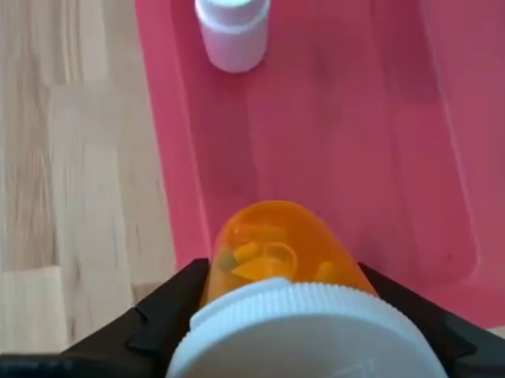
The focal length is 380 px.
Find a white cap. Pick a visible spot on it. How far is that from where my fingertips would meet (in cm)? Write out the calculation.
Where the fingertips would meet: at (285, 282), depth ≈ 11.0 cm
White cap: at (300, 353), depth ≈ 5.8 cm
Ahead = object depth - fingertip depth = 5.8 - 11.0 = -5.2 cm
Right of the fingertips ≈ -0.2 cm
Down from the fingertips ≈ 0.2 cm
Straight-line distance = √(ahead² + right² + down²) = √((-5.2)² + (-0.2)² + 0.2²) = 5.2 cm
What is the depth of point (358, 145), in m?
0.248
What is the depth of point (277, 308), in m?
0.057
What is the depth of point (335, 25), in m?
0.252
